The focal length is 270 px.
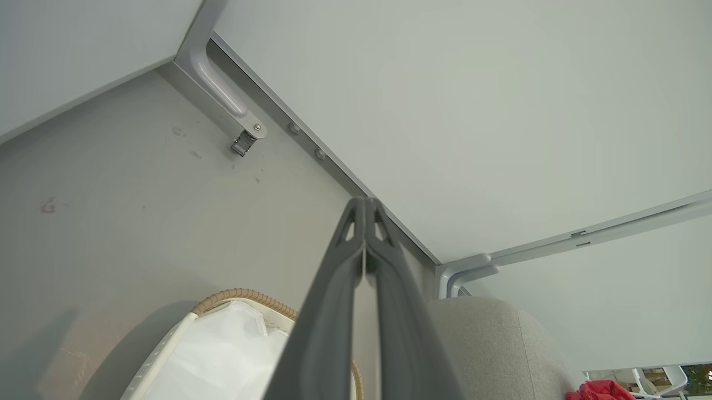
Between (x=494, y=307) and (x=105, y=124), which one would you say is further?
(x=494, y=307)

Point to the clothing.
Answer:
(601,390)

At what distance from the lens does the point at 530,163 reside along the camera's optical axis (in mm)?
614

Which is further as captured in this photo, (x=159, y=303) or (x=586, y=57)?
(x=586, y=57)

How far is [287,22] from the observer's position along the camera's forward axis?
0.527 m

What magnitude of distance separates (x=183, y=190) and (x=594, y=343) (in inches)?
59.84

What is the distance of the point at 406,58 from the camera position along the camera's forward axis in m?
0.524

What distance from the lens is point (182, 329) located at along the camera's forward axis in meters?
0.270

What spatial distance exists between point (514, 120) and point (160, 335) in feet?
2.387

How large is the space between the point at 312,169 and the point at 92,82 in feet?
1.583

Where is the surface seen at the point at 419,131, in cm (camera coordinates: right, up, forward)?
(14.5, 13.5, 62.4)

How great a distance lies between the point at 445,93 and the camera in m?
0.552

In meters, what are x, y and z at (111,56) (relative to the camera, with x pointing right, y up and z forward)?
(-0.314, 0.173, 0.331)

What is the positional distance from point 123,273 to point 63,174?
0.543 ft

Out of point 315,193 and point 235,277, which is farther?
point 315,193

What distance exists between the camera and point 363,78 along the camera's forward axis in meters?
0.569

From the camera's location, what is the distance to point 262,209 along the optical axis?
587 mm

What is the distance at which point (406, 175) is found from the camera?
0.714 metres
